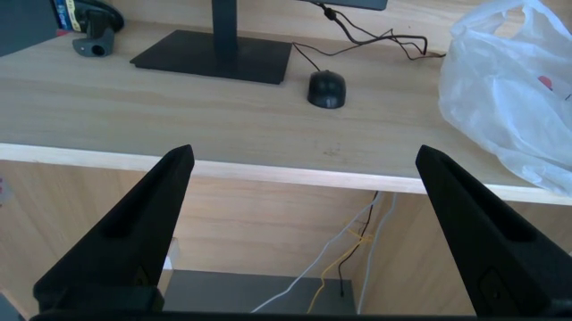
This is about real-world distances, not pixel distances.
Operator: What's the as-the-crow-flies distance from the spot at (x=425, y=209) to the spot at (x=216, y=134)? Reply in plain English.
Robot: 606 mm
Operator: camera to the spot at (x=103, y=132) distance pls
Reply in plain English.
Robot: The spot at (x=103, y=132) sits about 294 mm away.
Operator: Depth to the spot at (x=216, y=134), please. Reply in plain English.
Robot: About 311 mm from the camera.
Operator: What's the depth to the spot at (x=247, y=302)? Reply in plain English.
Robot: About 1105 mm.
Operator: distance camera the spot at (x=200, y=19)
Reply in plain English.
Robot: The spot at (x=200, y=19) sits about 656 mm away.
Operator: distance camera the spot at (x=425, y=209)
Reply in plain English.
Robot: 722 mm.
